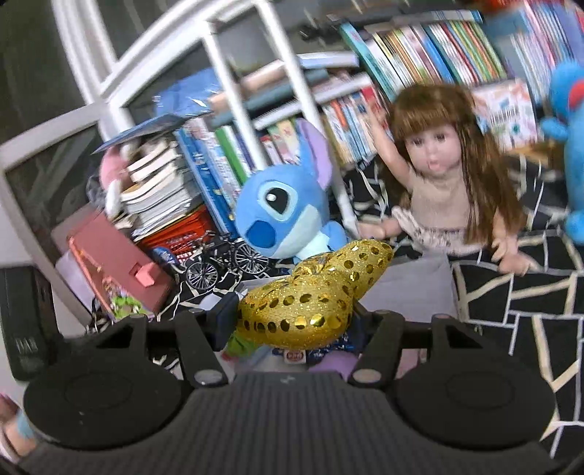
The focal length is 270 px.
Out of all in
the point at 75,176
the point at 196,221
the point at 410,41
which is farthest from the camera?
the point at 75,176

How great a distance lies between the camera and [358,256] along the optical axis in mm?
137

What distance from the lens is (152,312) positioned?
49.0 centimetres

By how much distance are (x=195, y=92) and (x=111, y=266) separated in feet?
1.434

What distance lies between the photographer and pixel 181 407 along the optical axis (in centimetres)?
4.6

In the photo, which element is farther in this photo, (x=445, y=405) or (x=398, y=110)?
(x=398, y=110)

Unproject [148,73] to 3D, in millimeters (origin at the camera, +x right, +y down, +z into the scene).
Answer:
(-389, -443, 590)

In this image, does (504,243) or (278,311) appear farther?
(504,243)

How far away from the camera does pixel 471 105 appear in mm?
221

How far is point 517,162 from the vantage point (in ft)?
0.903

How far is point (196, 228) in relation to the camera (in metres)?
0.500

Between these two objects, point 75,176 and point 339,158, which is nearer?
point 339,158

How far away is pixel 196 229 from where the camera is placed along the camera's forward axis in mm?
501

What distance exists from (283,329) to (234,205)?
0.401 metres

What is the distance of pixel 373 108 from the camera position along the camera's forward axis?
28.6cm

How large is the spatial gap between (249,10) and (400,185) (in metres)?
0.524

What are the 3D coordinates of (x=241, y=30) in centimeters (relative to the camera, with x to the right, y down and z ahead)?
(-11.9, -51.5, 54.6)

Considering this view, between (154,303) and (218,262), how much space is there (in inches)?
6.78

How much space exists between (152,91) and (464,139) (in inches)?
30.66

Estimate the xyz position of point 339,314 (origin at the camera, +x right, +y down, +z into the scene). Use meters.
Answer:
(0.021, 0.033, 0.107)

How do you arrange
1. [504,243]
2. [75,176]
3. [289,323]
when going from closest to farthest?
[289,323] → [504,243] → [75,176]

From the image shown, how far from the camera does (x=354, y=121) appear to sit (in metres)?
0.388

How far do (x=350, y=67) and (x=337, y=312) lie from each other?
0.371 m
